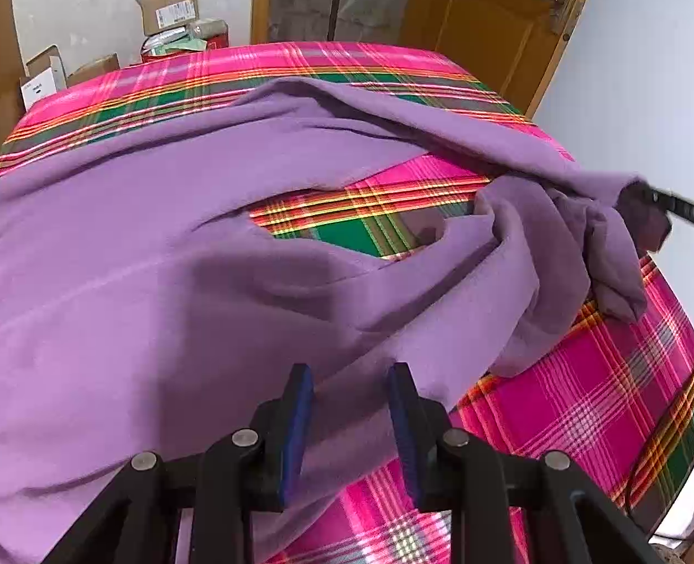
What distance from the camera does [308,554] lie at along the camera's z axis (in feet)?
0.389

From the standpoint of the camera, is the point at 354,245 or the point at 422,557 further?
the point at 354,245

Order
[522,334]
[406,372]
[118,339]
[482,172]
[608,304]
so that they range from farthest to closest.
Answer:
[482,172] → [608,304] → [522,334] → [118,339] → [406,372]

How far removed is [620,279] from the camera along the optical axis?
0.213 meters

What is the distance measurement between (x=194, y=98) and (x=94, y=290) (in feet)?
0.873

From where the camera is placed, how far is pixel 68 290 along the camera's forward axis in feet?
0.518

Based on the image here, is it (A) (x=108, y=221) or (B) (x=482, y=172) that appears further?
(B) (x=482, y=172)

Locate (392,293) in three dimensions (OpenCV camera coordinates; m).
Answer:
(0.024, 0.006, 0.181)

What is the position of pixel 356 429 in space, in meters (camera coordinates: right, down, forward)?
(0.003, 0.055, 0.119)

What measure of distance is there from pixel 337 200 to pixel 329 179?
16mm

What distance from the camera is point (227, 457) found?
6.8 cm

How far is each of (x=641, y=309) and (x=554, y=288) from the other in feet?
0.361

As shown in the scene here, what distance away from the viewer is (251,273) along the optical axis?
7.07 inches

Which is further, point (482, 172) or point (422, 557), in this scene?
point (482, 172)

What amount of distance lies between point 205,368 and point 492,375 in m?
0.160

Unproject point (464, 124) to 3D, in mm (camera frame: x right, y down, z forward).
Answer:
(113, -153, 290)

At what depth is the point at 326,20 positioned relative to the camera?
134.1 cm

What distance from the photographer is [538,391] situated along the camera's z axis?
0.593 feet

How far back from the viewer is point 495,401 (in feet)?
0.574

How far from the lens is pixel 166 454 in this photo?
0.422ft

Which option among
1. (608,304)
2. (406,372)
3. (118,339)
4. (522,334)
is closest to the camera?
(406,372)

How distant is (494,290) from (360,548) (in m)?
0.146

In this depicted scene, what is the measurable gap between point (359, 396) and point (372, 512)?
0.224ft
